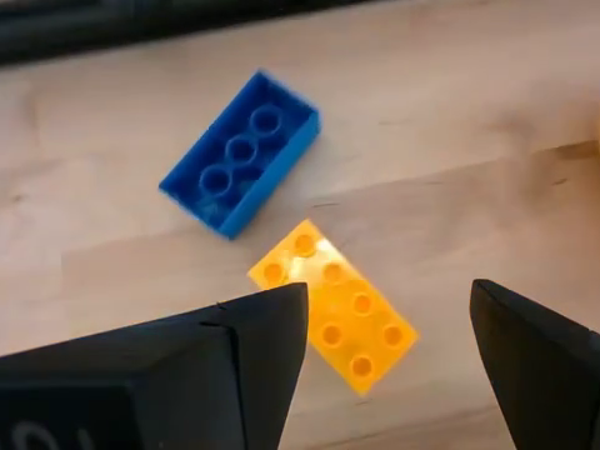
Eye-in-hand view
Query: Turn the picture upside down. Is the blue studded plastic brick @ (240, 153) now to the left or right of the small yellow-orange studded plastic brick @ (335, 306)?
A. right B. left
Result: A. right
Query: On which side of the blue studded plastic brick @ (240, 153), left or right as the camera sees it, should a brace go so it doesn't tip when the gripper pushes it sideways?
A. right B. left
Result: B. left
